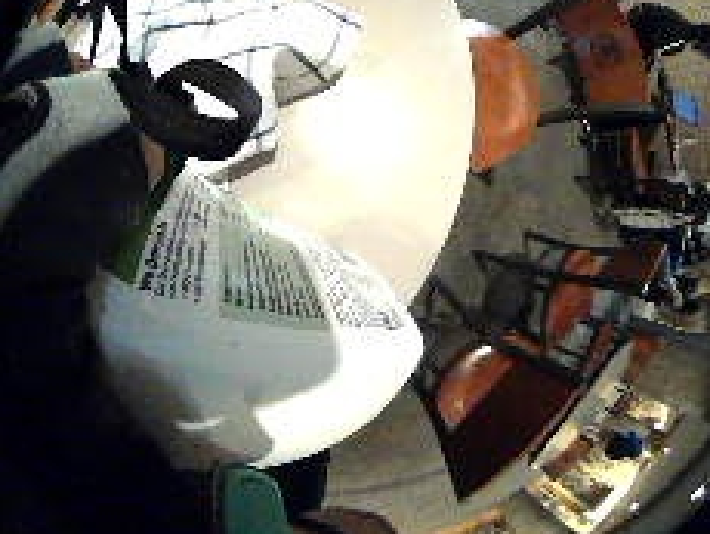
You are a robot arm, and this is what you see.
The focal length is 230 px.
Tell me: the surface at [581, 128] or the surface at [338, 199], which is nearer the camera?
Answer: The surface at [338, 199].
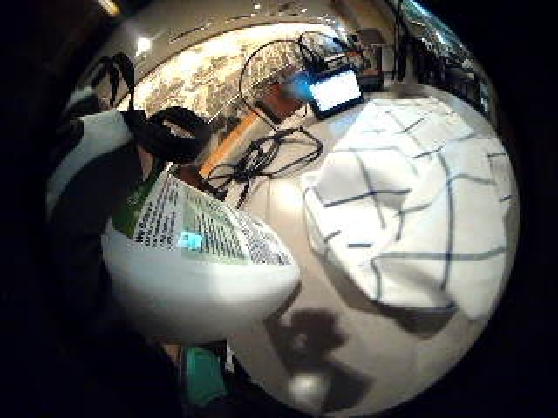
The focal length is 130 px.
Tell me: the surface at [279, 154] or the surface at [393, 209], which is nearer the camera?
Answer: The surface at [393, 209].
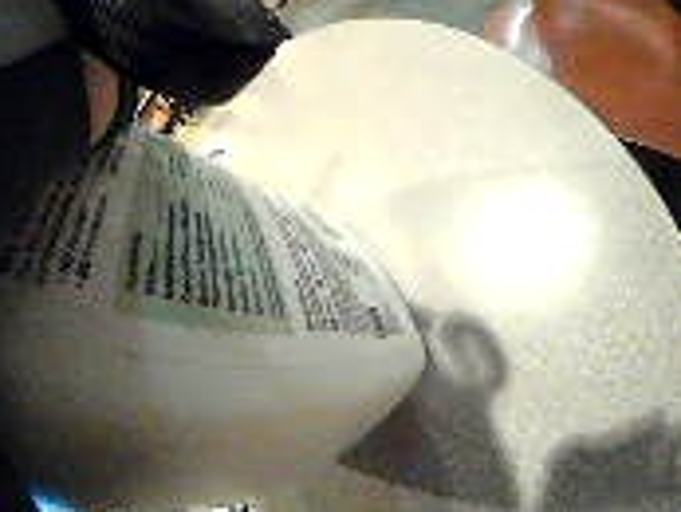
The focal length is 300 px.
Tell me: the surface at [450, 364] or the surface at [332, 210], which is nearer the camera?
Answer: The surface at [450, 364].
